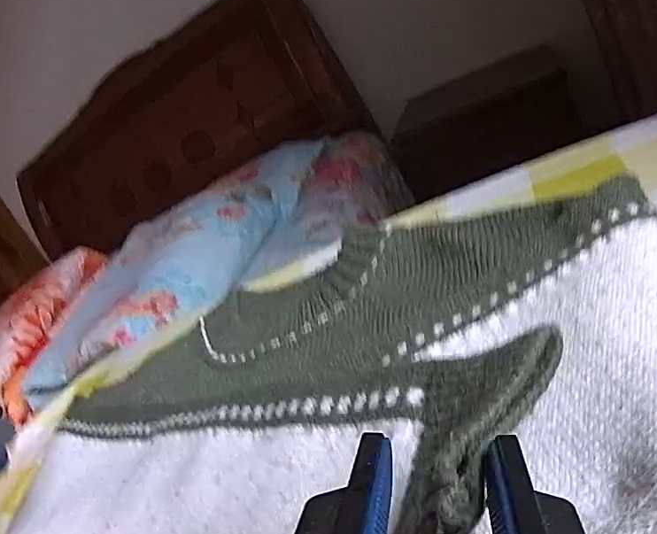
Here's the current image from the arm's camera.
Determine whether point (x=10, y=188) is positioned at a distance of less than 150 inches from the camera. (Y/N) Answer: Y.
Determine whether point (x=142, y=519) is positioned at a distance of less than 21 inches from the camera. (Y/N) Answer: Y.
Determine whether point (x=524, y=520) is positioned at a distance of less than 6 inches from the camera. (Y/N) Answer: Y.
